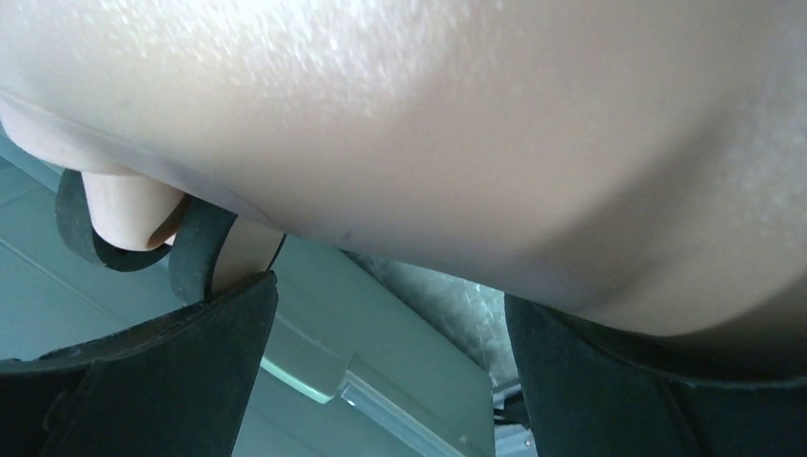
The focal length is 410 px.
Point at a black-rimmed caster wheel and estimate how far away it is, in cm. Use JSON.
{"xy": [208, 226], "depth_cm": 11.4}
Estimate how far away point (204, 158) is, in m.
0.069
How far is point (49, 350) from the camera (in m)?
0.200
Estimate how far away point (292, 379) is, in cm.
23.6
